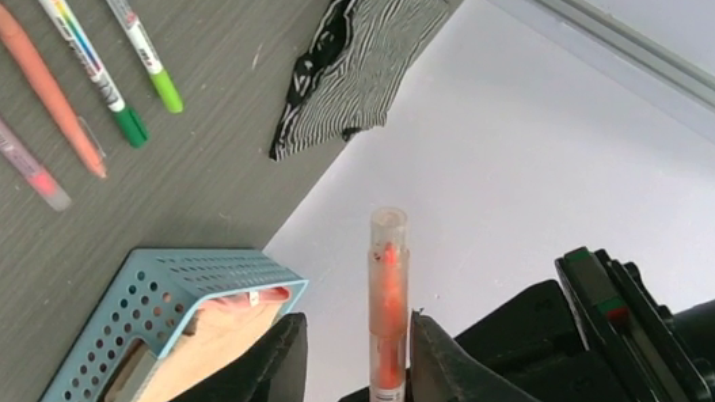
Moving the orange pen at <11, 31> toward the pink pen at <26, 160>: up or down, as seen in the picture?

down

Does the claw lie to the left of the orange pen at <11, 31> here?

No.

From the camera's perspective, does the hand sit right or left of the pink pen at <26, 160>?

right

